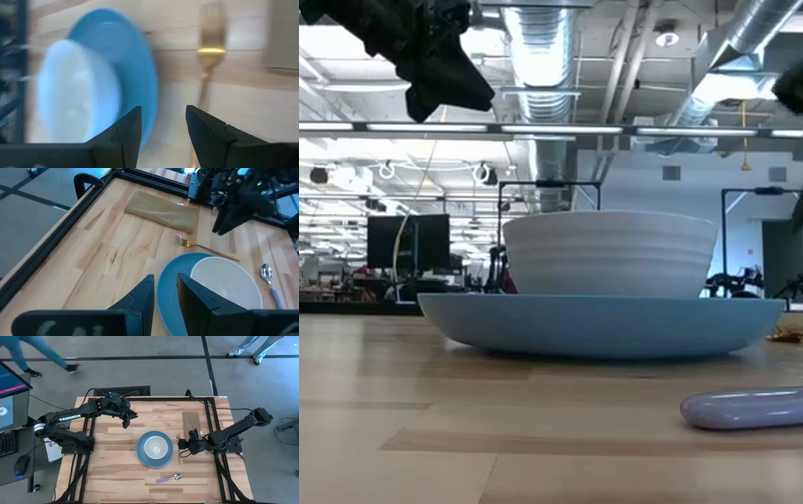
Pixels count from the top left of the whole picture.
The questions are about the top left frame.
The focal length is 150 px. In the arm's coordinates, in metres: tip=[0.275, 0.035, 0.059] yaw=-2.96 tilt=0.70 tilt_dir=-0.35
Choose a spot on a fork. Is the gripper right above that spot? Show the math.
Fork: pixel (209, 51)
Where the gripper would land: (199, 100)
Gap right in the picture ≈ 0.010 m
Gap up in the picture ≈ 0.053 m
Picture right, in the arm's axes = (cos(yaw), sin(yaw)) = (cos(-2.96), sin(-2.96)) = (-0.984, -0.181)
Picture up, in the arm's axes = (-sin(yaw), cos(yaw)) = (0.181, -0.984)
Move = gap right × picture right + gap up × picture up = 0.010 × (-0.984, -0.181) + 0.053 × (0.181, -0.984) = (0.000, -0.054) m
Target = tip + move = (0.275, 0.035) + (0.000, -0.054) = (0.275, -0.019) m
Distance to move = √(0.000² + (-0.054)²) = 0.054 m
Lined up (within 0.02 m)? 0.054 ≥ 0.02, so no
